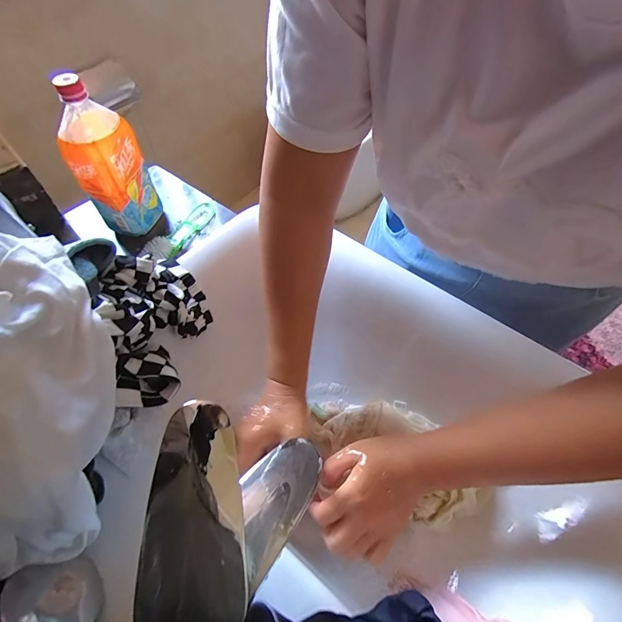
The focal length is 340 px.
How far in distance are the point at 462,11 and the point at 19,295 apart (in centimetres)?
30.7

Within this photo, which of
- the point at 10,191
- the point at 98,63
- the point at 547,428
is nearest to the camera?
the point at 547,428

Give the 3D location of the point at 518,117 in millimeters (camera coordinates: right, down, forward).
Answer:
(117, -109, 193)

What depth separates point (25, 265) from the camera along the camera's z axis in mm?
232

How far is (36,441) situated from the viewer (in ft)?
0.64

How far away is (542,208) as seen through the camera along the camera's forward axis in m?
0.21

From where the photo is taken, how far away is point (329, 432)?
39.9 cm

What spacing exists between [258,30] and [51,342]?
144.0 centimetres

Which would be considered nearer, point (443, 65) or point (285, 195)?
point (443, 65)

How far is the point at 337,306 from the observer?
43.8 centimetres

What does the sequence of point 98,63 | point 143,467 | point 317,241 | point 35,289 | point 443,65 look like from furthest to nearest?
point 98,63
point 317,241
point 143,467
point 35,289
point 443,65

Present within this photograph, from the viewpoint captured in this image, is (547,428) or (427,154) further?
(547,428)

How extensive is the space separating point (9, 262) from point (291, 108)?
22.2 cm

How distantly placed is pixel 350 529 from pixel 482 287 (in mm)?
293

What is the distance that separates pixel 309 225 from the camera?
339 millimetres

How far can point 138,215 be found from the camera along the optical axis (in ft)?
1.81

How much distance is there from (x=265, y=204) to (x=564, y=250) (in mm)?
238

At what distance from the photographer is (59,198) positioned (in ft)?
2.02

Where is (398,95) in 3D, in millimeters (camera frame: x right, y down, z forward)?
(57, -140, 222)

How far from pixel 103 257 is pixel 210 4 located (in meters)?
1.20

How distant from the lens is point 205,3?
1078 millimetres

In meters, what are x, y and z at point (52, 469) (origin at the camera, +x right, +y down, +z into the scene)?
(-0.151, 0.092, 0.200)

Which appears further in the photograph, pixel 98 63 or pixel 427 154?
pixel 98 63
